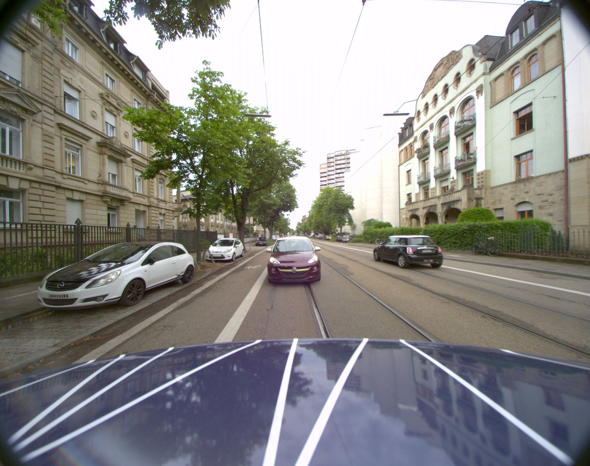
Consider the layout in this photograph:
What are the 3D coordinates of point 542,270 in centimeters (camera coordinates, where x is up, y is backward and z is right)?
(-135, -789, 939)

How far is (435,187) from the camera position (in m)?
24.3

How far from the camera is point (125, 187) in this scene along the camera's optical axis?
1801cm

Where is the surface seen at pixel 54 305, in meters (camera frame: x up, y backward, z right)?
(-1.29, -3.84, -4.48)

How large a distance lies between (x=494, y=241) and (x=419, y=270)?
30.3ft

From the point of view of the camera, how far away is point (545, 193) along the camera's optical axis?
46.6ft

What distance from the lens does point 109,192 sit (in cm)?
1609

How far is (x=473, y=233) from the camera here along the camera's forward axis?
13.1 meters

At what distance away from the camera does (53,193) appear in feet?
41.1

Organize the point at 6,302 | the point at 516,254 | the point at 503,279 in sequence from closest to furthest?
the point at 6,302 → the point at 503,279 → the point at 516,254

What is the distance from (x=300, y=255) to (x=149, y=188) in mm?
21510

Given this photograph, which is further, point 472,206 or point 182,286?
point 472,206

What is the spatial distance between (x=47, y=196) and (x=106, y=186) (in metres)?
4.03

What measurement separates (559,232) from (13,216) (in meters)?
29.6

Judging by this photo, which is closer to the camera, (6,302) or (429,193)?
(6,302)

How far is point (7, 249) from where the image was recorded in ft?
20.7

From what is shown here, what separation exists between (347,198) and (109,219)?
43.3 metres

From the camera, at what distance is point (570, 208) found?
12.8 meters

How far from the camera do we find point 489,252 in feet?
38.4

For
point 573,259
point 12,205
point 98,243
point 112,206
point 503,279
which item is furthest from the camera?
point 112,206

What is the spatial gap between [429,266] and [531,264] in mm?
6184

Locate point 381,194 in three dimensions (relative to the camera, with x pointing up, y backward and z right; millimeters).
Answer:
(9096, -46195, 19086)

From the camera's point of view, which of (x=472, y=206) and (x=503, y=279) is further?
(x=472, y=206)
